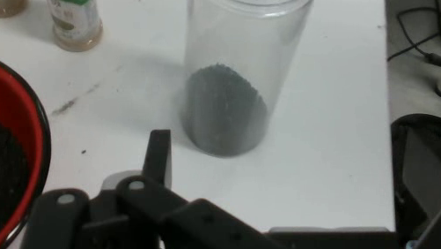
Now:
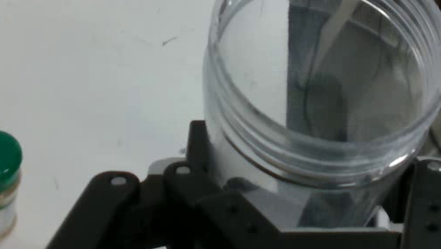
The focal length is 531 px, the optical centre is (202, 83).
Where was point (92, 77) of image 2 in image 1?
out of view
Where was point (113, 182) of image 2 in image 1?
on the gripper
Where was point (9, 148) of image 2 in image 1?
out of view
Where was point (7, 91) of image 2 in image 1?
out of view
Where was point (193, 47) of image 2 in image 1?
out of view
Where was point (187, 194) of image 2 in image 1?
on the gripper
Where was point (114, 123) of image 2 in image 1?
out of view
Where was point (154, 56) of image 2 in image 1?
out of view
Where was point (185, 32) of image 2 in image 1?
out of view
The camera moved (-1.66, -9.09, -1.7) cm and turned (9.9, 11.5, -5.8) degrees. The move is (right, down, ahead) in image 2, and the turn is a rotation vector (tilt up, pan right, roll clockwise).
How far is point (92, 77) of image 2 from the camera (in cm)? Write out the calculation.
In image 1: out of view, so can't triangulate
Estimated depth ≈ 53.8 cm
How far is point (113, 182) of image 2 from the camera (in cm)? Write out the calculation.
In image 1: it moves with the camera, so can't triangulate
Estimated depth ≈ 14.2 cm
